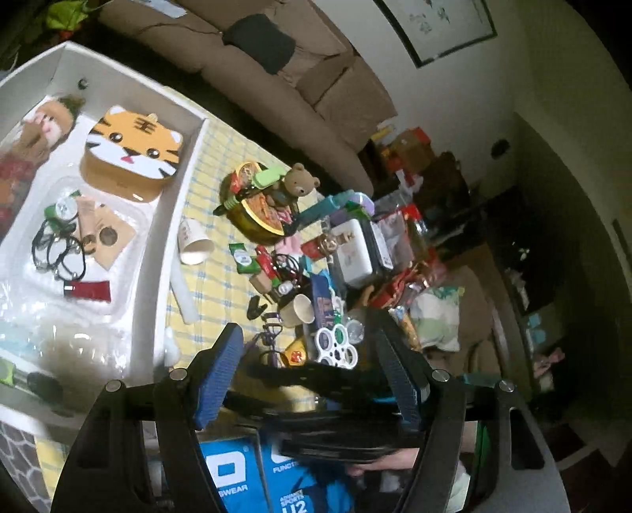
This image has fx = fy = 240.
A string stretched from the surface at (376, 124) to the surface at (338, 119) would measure 0.315 m.
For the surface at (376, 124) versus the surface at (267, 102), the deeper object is the surface at (376, 124).
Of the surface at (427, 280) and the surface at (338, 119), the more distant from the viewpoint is the surface at (338, 119).
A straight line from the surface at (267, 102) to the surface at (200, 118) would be 0.763 m long.
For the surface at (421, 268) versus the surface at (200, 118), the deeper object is the surface at (421, 268).
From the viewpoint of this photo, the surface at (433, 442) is 0.047 m away.
